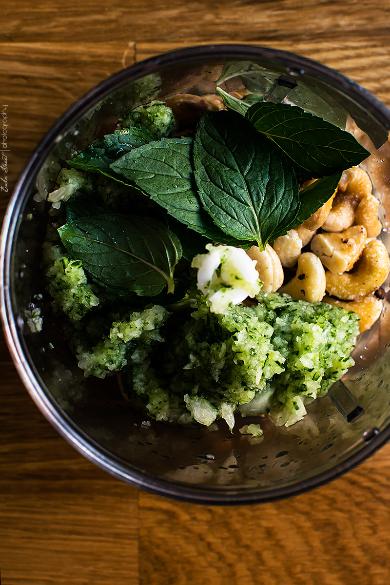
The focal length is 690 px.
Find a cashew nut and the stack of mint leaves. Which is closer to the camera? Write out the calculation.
Cashew nut: pixel (348, 200), depth: about 25.3 cm
Stack of mint leaves: pixel (208, 189), depth: about 21.8 cm
Comparison: 21.8 < 25.3
Closer: stack of mint leaves
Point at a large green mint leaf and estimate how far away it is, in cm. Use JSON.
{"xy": [243, 179], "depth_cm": 22.1}
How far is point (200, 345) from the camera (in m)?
0.216
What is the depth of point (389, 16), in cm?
26.5
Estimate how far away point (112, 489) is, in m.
0.268
